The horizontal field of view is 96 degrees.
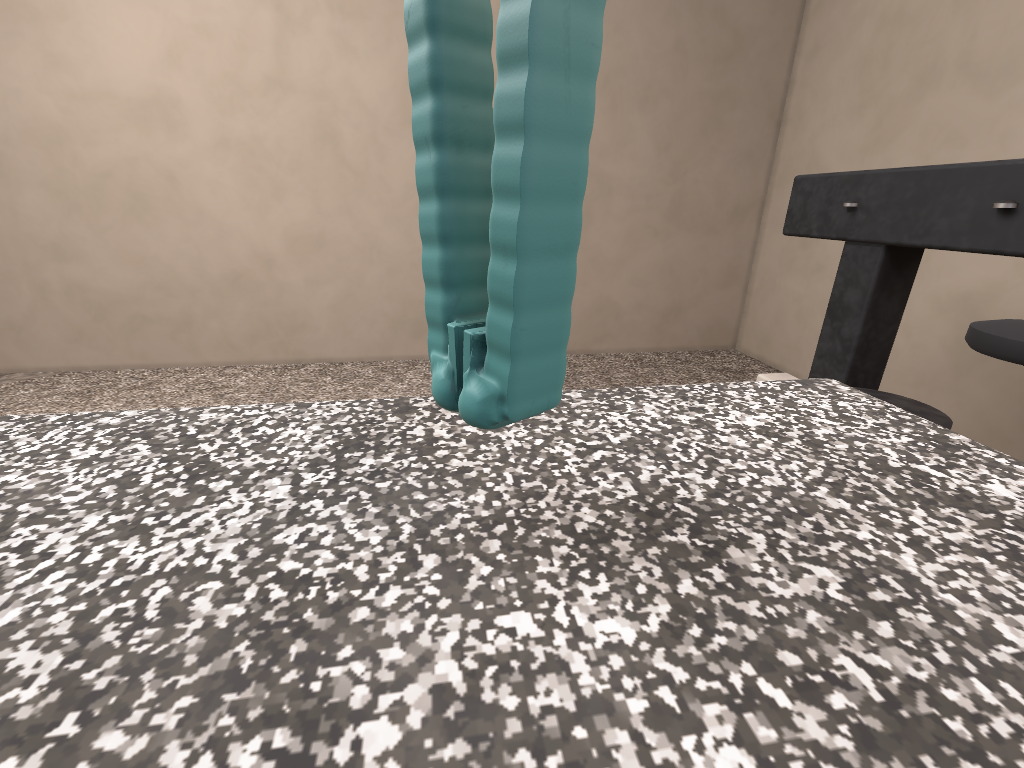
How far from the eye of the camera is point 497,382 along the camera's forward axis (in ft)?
0.637

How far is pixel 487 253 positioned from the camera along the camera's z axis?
0.728 feet

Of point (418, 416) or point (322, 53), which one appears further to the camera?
point (322, 53)

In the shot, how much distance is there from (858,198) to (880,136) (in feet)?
4.723

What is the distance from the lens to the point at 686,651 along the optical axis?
0.164 meters

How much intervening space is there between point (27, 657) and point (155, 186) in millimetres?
3001

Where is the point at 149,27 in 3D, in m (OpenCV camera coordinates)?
(-1.693, -1.665, 2.157)

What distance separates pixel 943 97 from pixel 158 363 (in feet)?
13.378

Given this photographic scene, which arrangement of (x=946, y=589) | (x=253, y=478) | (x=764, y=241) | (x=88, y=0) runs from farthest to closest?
(x=764, y=241) → (x=88, y=0) → (x=253, y=478) → (x=946, y=589)

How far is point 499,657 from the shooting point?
161 mm

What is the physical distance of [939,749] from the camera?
136 millimetres

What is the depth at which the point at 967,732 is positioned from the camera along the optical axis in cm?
14.1

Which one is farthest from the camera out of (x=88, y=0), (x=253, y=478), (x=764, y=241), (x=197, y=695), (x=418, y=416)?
(x=764, y=241)

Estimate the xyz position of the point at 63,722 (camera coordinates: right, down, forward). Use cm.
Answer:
(-13.4, 10.1, 13.8)

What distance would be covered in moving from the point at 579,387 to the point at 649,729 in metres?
2.439

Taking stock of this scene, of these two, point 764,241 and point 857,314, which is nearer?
point 857,314

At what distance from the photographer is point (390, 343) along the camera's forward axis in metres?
2.882

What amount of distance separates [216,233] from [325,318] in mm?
696

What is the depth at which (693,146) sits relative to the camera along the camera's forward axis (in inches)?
108.62

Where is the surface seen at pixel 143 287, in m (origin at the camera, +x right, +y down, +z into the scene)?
(-2.029, -0.531, 2.542)

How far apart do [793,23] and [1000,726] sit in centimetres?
357.0

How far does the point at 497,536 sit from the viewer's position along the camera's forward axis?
21.9cm

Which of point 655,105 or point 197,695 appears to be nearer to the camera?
point 197,695
